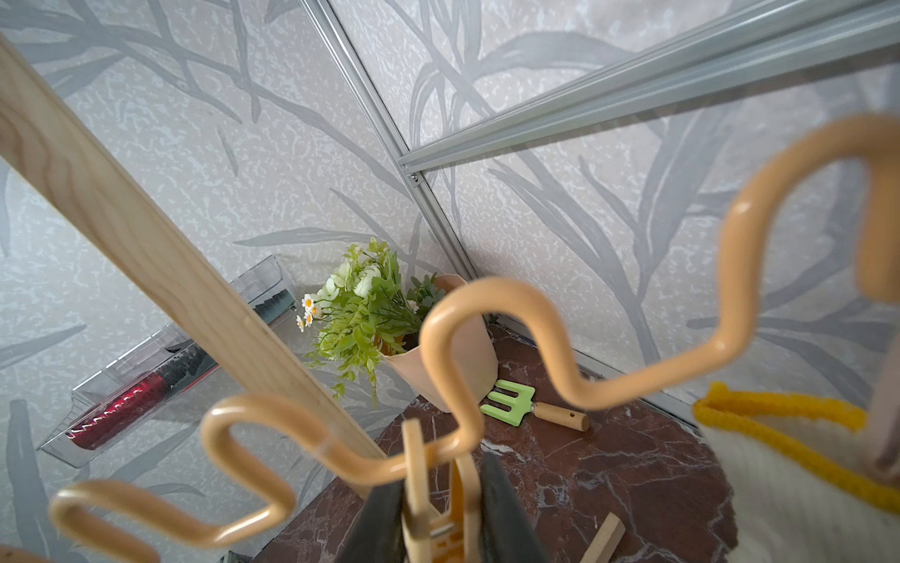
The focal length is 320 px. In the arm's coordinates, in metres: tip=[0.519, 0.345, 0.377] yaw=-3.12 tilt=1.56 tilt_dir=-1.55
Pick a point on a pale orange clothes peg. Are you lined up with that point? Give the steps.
Pale orange clothes peg: at (416, 467)
Where the gripper would land if lowered straight down: (441, 464)
Offset right in the picture ≈ 0.002 m
Offset up in the picture ≈ -0.012 m
Picture right, in the arm's axes = (cos(yaw), sin(yaw)) = (cos(-3.12), sin(-3.12)) = (-1.000, -0.022)
Picture up, in the arm's axes = (-sin(yaw), cos(yaw)) = (0.022, -1.000)
Move = offset right · picture right + offset up · picture up = 0.002 · (-1.000, -0.022) + (-0.012) · (0.022, -1.000) = (-0.002, 0.012) m
New position = tip + move = (0.519, 0.345) + (-0.002, 0.012) = (0.517, 0.357) m
Distance to move = √((-0.002)² + 0.012²) = 0.012 m
Lined up (within 0.02 m)? 0.012 < 0.02, so yes
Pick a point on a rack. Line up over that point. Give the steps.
Rack: at (122, 215)
Where the gripper would land if lowered straight down: (441, 464)
Offset right in the picture ≈ -0.079 m
Offset up in the picture ≈ 0.055 m
Picture right, in the arm's axes = (cos(yaw), sin(yaw)) = (cos(-3.12), sin(-3.12)) = (-1.000, -0.022)
Picture up, in the arm's axes = (-sin(yaw), cos(yaw)) = (0.022, -1.000)
Move = offset right · picture right + offset up · picture up = -0.079 · (-1.000, -0.022) + 0.055 · (0.022, -1.000) = (0.080, -0.053) m
New position = tip + move = (0.519, 0.345) + (0.080, -0.053) = (0.599, 0.292) m
Distance to move = √(0.080² + (-0.053)²) = 0.096 m
Already lined up (within 0.02 m)? 0.096 ≥ 0.02, so no
